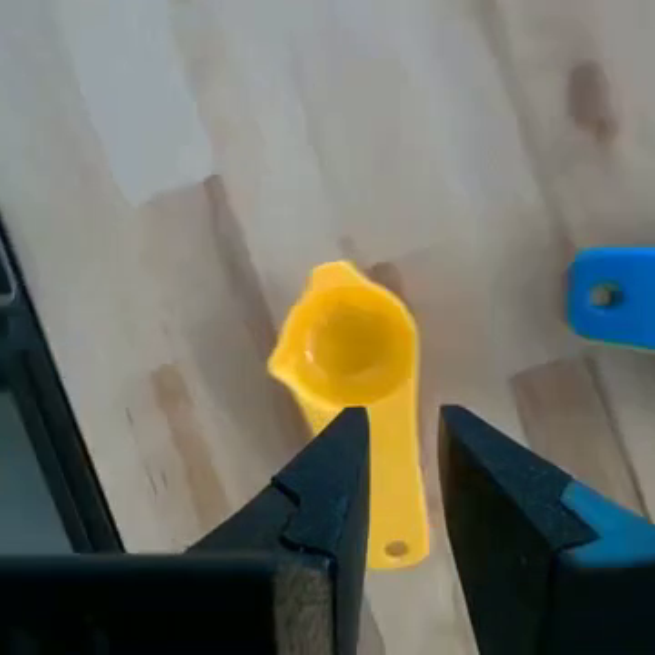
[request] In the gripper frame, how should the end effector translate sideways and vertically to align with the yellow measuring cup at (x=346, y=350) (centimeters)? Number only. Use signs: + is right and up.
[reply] (-1, -4)
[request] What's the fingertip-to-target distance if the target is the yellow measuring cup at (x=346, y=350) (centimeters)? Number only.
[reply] 13
